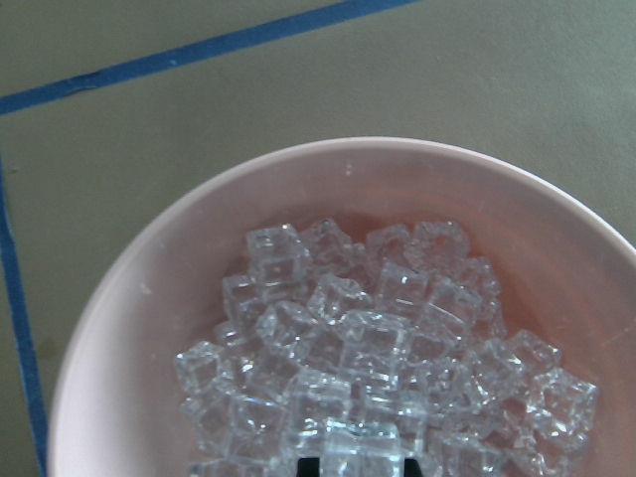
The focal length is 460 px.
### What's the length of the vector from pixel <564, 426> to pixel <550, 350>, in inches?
Approx. 1.2 inches

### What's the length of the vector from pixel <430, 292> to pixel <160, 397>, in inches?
Approx. 4.8 inches

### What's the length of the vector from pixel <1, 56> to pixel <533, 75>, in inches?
Approx. 11.5 inches

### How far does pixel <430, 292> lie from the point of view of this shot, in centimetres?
Approx. 18.9 centimetres

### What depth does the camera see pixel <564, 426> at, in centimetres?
Approx. 18.0 centimetres

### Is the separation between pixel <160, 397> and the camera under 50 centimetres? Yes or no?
Yes

